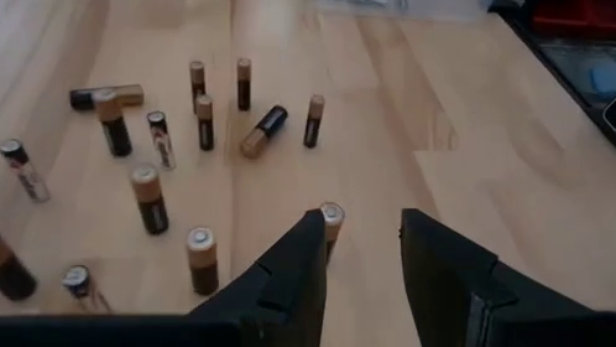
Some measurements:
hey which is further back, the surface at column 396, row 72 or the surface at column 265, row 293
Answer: the surface at column 396, row 72
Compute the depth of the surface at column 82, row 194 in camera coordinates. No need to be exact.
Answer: 10 in
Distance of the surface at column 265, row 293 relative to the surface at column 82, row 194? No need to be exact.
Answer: 9 in
